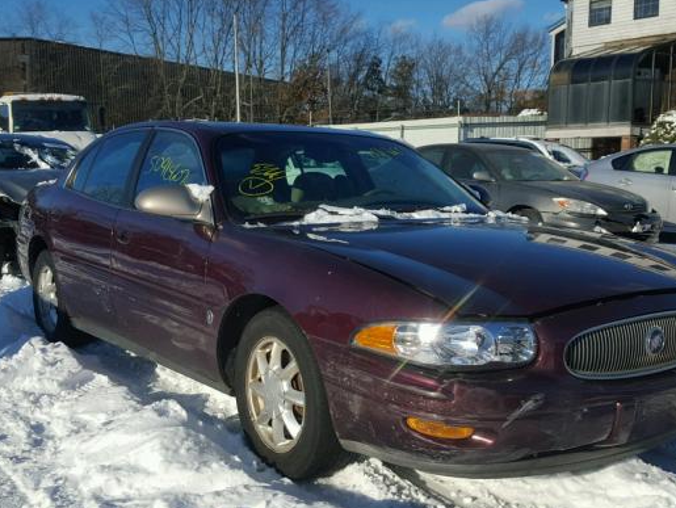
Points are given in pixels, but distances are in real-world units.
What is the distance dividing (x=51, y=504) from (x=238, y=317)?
3.51 ft

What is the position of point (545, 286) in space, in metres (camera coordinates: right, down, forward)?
(0.76, 0.12, 2.85)

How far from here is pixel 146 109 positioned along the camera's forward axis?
49.9m

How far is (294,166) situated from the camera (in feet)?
13.7

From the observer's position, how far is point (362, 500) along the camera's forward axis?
3.12 meters

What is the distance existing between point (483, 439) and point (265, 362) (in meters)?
1.11

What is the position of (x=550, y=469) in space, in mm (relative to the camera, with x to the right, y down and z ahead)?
(744, 753, 2726)

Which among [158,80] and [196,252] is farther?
[158,80]

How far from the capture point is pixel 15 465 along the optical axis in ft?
11.6

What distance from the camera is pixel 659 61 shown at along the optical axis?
25.8 meters

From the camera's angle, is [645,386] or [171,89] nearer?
[645,386]

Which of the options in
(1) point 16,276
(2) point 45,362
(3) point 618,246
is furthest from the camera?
(1) point 16,276

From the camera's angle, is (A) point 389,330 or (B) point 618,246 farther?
(B) point 618,246

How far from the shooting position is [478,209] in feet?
14.7

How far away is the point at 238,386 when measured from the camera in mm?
3532

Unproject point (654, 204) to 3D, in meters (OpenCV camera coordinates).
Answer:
(4.63, -0.73, 11.39)

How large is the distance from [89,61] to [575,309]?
167ft

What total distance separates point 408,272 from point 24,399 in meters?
2.48

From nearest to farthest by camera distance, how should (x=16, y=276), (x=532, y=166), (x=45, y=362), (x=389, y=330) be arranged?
(x=389, y=330) → (x=45, y=362) → (x=16, y=276) → (x=532, y=166)

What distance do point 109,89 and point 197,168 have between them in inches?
1929

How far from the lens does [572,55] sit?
2909cm

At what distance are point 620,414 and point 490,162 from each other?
297 inches

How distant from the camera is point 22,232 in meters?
5.99
